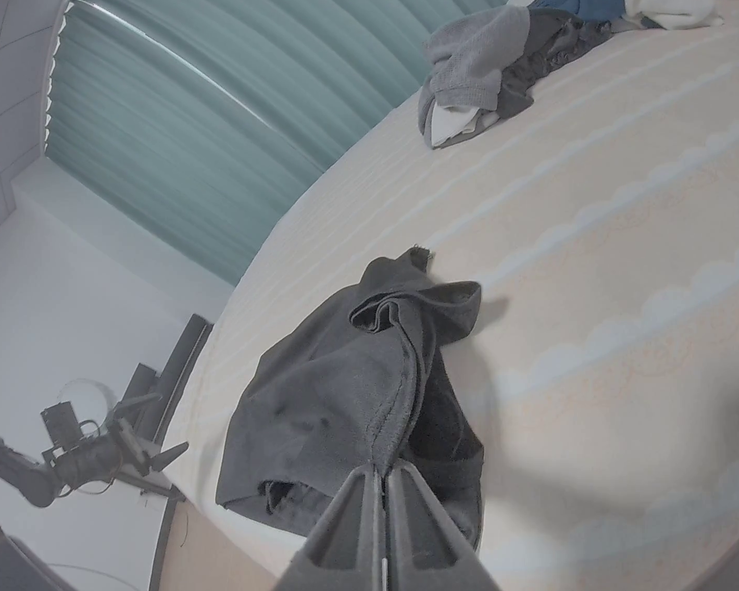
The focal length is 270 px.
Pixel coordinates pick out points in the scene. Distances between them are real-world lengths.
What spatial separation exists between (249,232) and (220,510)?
2.175 metres

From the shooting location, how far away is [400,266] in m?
0.198

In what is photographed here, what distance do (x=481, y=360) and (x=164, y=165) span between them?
2452mm

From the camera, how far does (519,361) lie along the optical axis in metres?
0.121

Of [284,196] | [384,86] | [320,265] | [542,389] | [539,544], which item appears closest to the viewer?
[539,544]

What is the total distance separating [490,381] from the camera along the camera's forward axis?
0.126m

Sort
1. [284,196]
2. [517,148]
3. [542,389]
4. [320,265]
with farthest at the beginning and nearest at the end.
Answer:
[284,196] → [320,265] → [517,148] → [542,389]

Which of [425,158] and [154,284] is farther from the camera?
[154,284]

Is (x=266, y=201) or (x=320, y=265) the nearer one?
(x=320, y=265)

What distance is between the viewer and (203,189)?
5.998ft

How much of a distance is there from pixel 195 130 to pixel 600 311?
7.153 ft

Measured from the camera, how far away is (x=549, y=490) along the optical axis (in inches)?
2.99

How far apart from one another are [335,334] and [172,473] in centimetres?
68.3

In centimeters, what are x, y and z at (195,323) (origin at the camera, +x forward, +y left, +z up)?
(223.1, 160.4, -22.3)

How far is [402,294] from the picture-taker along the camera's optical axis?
0.152 metres

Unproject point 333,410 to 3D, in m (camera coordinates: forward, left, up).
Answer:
(0.168, 0.025, -0.075)

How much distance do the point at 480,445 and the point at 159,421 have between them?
2.499m

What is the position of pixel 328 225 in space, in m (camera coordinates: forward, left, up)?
(0.570, 0.087, 0.150)

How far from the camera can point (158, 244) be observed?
2.185m

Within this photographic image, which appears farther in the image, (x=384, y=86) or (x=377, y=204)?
(x=384, y=86)

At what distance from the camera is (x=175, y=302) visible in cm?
216.1

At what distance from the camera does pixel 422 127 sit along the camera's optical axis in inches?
17.12

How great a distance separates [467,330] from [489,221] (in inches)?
4.00
